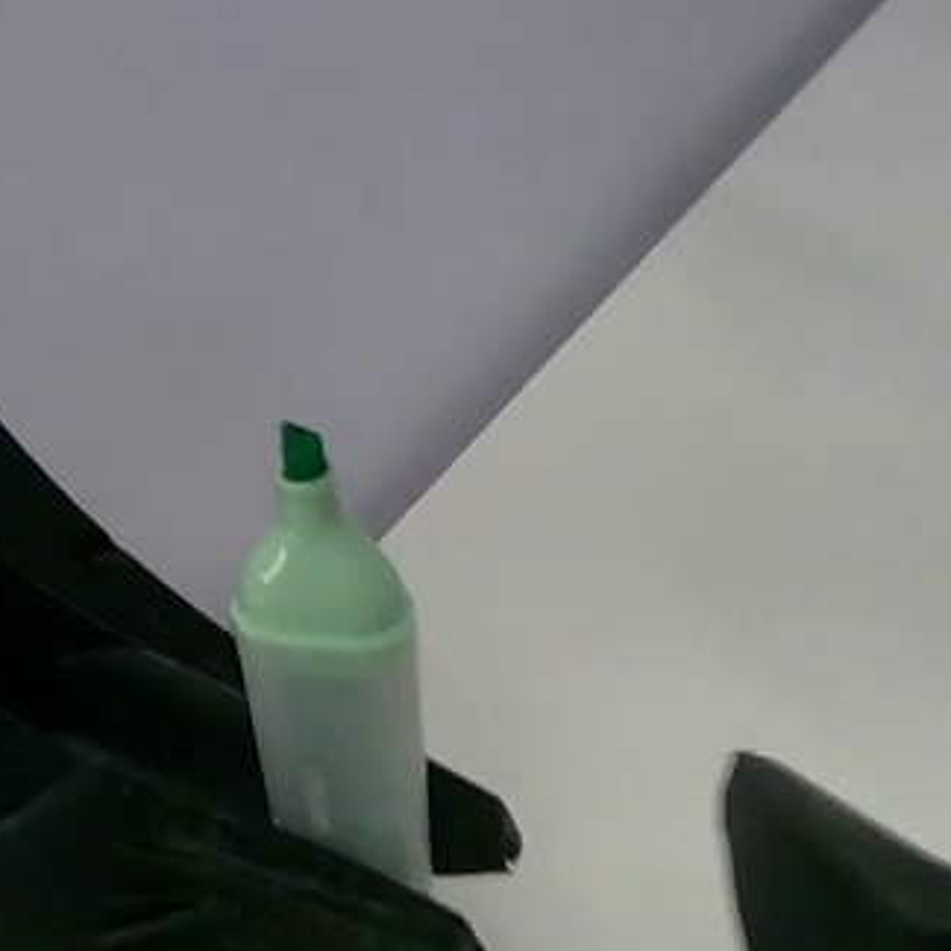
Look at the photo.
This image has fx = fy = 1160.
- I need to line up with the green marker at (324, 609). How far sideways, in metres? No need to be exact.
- That's 0.01m left.
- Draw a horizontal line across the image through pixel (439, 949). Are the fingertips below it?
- No.
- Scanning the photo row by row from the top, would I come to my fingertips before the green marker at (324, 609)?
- No.
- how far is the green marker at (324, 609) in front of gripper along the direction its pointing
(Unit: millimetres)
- The green marker at (324, 609): 12mm.
